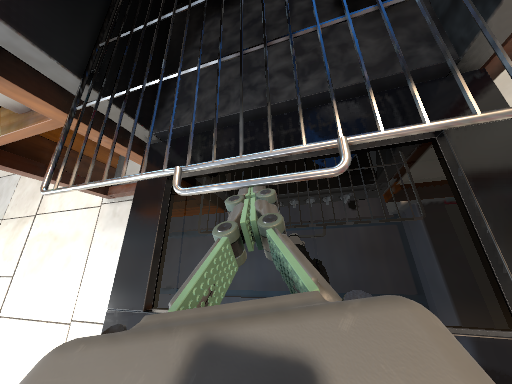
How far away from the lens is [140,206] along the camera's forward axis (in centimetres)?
43.6

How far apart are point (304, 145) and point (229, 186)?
0.08 meters

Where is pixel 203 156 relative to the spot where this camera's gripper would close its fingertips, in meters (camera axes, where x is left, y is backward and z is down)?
(0.120, -0.262, -0.089)

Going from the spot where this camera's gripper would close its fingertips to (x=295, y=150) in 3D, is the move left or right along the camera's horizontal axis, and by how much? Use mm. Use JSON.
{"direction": "right", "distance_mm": 37}

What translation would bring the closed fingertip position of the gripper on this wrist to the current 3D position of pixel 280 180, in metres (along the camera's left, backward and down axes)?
(-0.023, 0.015, -0.016)

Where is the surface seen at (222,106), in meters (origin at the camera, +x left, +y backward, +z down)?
(0.079, -0.438, -0.202)

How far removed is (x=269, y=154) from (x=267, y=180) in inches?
1.09

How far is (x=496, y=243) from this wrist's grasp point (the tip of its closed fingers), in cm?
32.2

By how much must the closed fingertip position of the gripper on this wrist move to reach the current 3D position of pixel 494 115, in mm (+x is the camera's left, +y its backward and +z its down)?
(-167, 42, -60)

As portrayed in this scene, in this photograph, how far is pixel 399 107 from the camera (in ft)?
1.10

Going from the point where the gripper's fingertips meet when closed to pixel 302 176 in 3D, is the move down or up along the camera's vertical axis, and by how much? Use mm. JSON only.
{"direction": "up", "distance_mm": 19}

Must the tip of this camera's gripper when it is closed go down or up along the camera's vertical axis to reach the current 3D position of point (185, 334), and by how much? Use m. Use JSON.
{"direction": "down", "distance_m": 0.025}

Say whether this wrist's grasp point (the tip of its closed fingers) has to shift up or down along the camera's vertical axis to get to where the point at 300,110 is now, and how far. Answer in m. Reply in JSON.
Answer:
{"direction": "up", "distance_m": 0.084}

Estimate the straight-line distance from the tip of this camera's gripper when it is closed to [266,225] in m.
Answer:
0.07

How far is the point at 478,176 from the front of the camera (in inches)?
10.50

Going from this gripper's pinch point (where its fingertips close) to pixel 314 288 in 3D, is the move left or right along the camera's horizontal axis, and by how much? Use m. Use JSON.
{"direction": "right", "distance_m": 0.022}

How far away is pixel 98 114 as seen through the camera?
1.459ft

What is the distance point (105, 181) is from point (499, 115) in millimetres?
364

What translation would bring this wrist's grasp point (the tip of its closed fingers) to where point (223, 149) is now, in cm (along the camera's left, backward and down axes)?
(7.2, -25.2, -10.3)

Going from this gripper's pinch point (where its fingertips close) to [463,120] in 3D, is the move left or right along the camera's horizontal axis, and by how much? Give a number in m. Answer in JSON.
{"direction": "right", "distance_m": 0.150}
